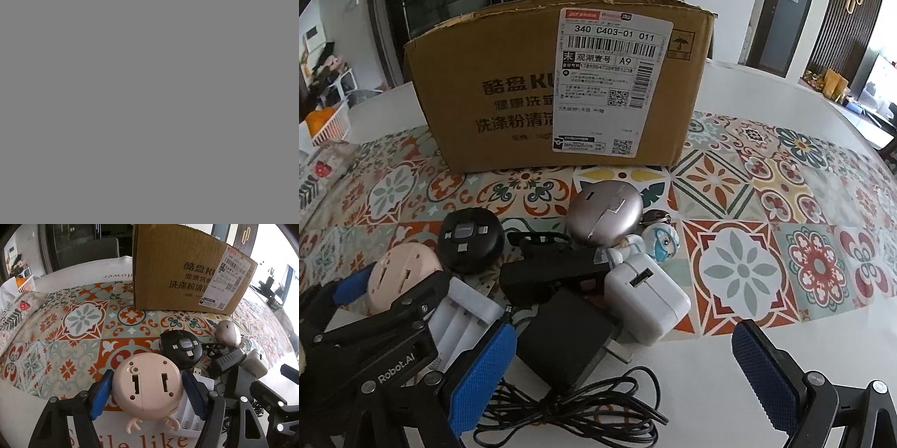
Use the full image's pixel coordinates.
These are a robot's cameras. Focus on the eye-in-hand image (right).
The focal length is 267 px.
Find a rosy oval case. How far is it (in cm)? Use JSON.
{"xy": [605, 213], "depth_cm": 18.1}
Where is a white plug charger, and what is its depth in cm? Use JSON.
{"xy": [648, 294], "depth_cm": 13.5}
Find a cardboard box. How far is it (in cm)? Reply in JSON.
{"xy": [556, 92], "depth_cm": 16.8}
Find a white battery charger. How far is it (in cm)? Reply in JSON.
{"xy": [465, 316], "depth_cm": 15.6}
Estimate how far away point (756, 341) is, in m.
0.089
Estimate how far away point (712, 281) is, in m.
0.191
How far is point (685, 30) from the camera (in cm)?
12.9
